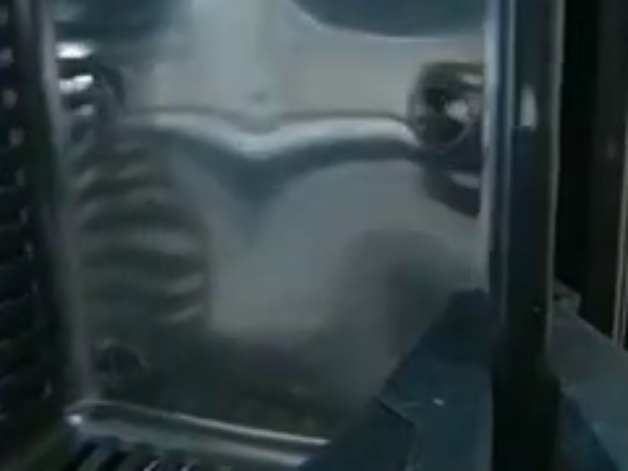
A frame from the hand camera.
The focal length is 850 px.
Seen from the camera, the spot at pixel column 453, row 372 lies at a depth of 8.0 cm.
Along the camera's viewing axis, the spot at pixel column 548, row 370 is 8.1 cm out.
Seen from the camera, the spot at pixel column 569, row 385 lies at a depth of 7.7 cm.
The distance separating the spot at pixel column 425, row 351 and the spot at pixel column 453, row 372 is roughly 0.6 cm.
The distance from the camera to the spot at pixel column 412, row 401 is 7.4 cm.
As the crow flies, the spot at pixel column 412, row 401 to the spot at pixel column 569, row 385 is 1.5 cm.
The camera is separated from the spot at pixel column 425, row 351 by 8.5 cm.
